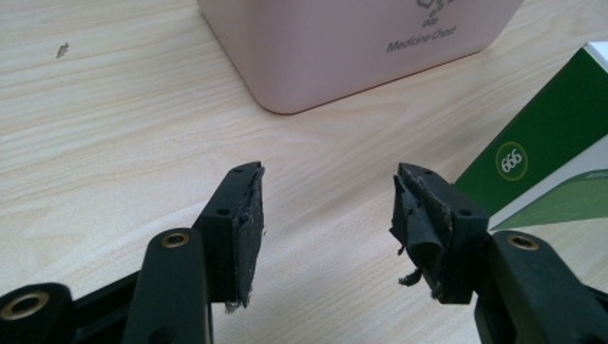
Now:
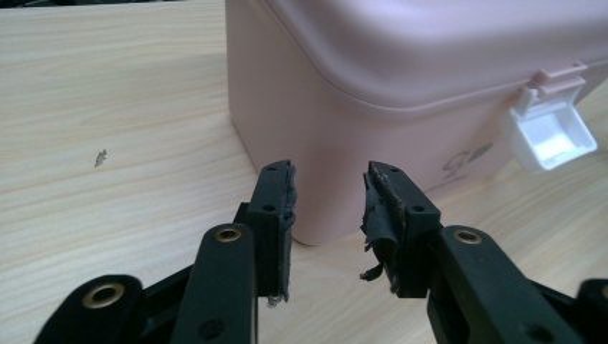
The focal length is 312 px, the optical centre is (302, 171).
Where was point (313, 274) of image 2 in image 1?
[286, 140]
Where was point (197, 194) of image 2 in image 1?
[163, 76]
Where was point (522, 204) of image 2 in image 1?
[523, 75]
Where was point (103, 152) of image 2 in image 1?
[66, 45]
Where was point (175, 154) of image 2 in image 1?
[141, 43]
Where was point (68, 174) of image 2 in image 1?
[29, 64]
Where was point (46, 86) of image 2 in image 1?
out of view
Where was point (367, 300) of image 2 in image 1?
[345, 160]
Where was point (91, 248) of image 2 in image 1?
[54, 125]
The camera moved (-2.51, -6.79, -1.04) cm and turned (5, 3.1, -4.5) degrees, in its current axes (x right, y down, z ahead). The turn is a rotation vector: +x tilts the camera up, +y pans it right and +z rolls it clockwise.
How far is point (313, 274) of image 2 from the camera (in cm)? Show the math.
In image 1: (286, 140)
Lens distortion: small
With the camera's turn undone = (286, 140) rotated by (-5, -3.1, 4.5) degrees = (271, 165)
Parallax in y = 165 − 274 = -109 px
Pixels from centre = 165 − 171 = -6 px
Depth = (focal length × move down − pixels from centre × move ahead) ÷ parallax = (312 × (-6.79) − (-6) × (-1.04)) ÷ (-109) = (-2118.48 − 6.24) ÷ (-109) = -2124.72 ÷ (-109) = 19.5 cm
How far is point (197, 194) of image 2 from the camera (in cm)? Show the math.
In image 1: (163, 76)
Lens distortion: small
With the camera's turn undone = (163, 76) rotated by (-5, -3.1, 4.5) degrees = (153, 92)
Parallax in y = 92 − 194 = -102 px
Pixels from centre = 92 − 171 = -79 px
Depth = (focal length × move down − pixels from centre × move ahead) ÷ parallax = (312 × (-6.79) − (-79) × (-1.04)) ÷ (-102) = (-2118.48 − 82.16) ÷ (-102) = -2200.64 ÷ (-102) = 21.6 cm
